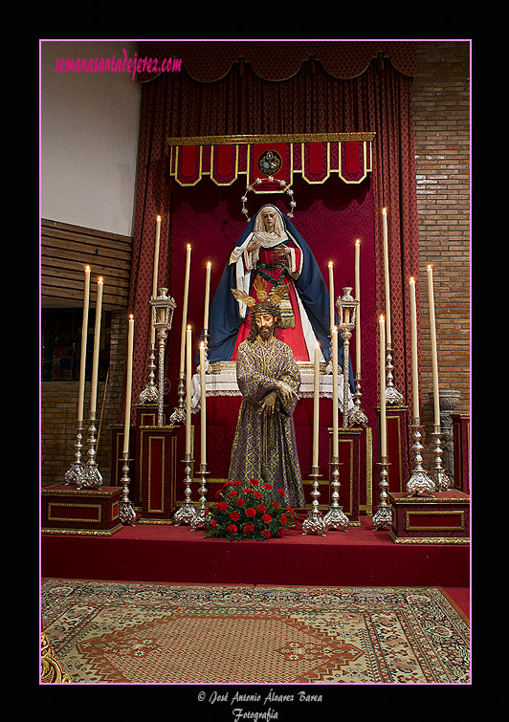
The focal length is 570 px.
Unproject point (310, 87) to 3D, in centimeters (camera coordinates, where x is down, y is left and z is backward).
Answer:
(-323, -66, -673)

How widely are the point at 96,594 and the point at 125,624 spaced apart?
54cm

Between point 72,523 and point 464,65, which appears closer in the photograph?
point 72,523

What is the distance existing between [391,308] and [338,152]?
179 cm

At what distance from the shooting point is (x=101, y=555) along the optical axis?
349cm

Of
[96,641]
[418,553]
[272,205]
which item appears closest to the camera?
[96,641]

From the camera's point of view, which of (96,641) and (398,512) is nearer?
(96,641)

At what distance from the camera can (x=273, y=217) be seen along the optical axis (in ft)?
19.2

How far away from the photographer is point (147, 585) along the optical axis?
3.30 metres

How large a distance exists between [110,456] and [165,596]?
3624 millimetres

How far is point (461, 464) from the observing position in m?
5.23

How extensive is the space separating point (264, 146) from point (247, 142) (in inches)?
7.7

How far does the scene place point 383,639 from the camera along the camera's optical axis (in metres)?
2.49

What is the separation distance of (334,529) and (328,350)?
200 cm

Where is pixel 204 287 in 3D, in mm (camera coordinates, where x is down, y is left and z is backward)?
(-843, 575, -6523)

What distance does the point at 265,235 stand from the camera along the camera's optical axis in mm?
5879

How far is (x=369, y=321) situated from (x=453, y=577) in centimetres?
340

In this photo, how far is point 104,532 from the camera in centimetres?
354

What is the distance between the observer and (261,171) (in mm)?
6273

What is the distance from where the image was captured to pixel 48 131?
6105 millimetres

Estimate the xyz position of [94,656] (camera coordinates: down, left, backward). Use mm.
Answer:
(1199, 650, -2311)

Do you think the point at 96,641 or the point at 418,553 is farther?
the point at 418,553

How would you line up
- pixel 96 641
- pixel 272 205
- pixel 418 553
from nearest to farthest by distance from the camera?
pixel 96 641 → pixel 418 553 → pixel 272 205
